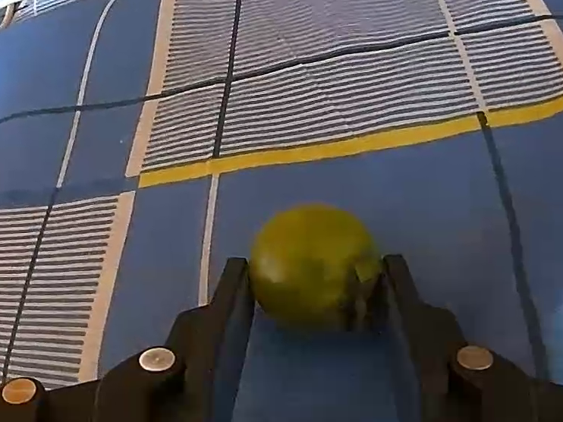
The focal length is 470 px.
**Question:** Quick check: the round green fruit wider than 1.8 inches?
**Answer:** no

